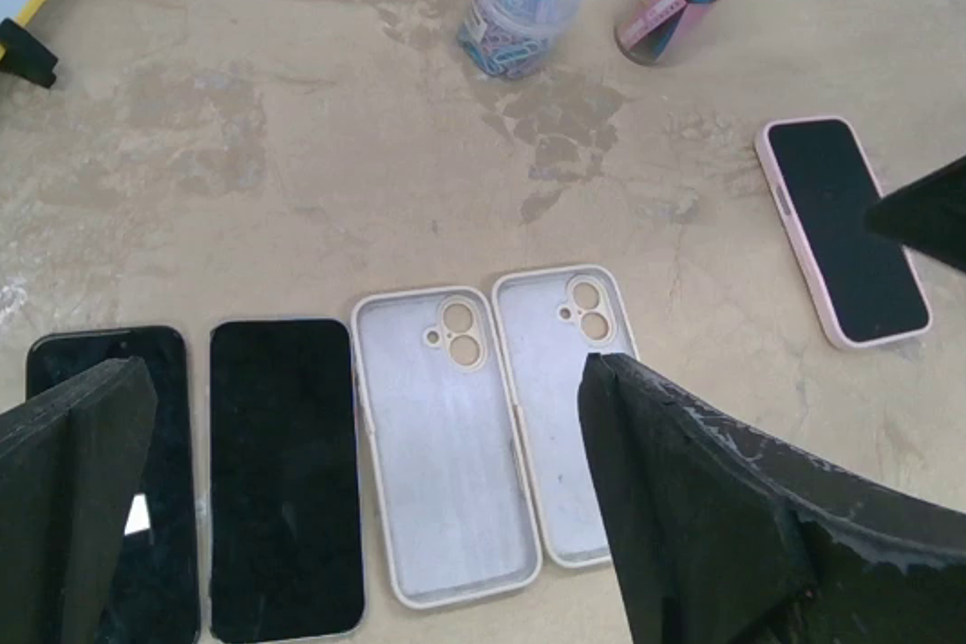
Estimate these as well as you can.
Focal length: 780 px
Hey, is the pale phone case near <453, 500> within 0.18m of your fingertips right now?
[a] No
[b] Yes
Answer: [a]
